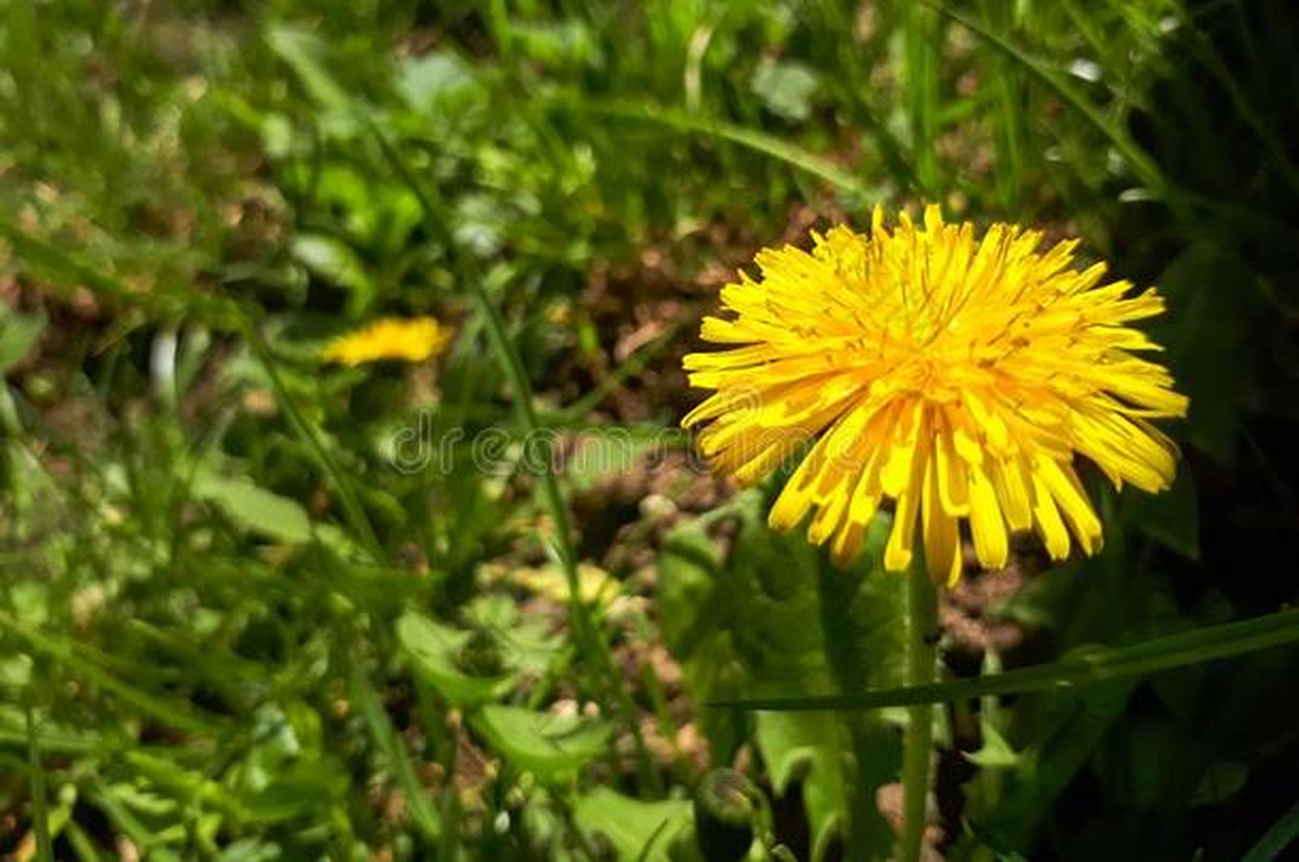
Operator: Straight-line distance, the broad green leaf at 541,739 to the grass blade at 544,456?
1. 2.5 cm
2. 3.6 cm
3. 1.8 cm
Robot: 2.
